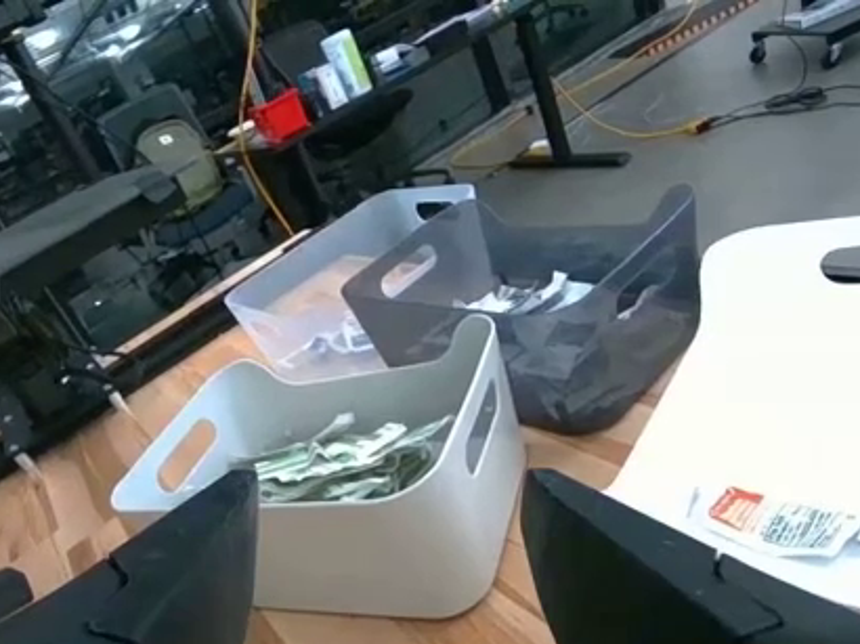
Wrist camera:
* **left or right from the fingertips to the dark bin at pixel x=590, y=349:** right
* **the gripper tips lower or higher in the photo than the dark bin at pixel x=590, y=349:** lower
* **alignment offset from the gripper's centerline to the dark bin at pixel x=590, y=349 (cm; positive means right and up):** (12.6, -5.8)
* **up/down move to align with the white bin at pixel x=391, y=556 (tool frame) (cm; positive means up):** -11.7
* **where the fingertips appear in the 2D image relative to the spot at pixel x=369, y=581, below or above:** above
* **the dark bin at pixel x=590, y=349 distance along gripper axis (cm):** 25.3
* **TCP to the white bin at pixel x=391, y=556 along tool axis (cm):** 15.0
